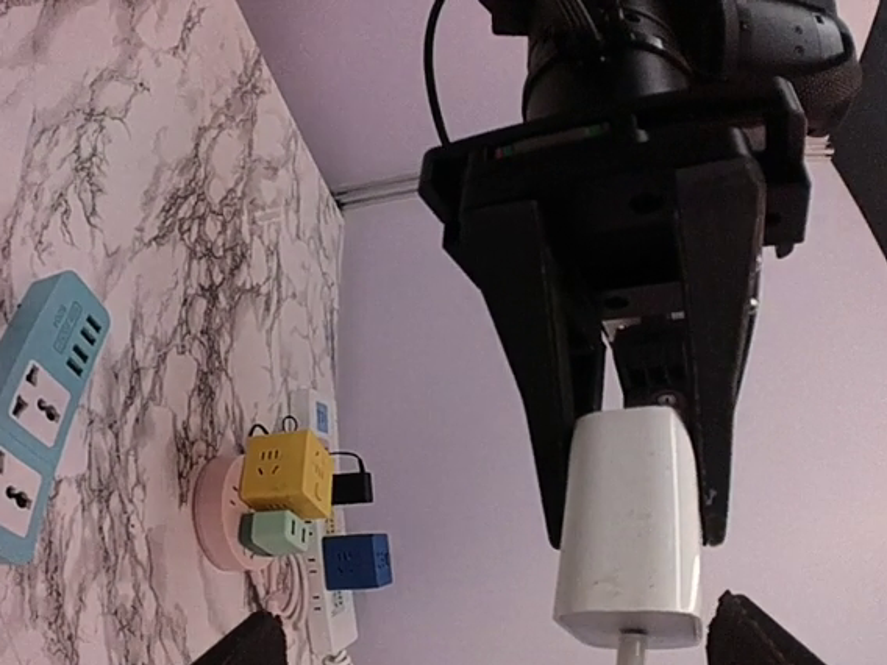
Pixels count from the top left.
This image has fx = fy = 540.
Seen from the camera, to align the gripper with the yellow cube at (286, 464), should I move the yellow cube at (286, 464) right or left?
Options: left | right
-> right
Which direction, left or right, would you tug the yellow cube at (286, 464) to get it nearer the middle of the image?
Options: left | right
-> right
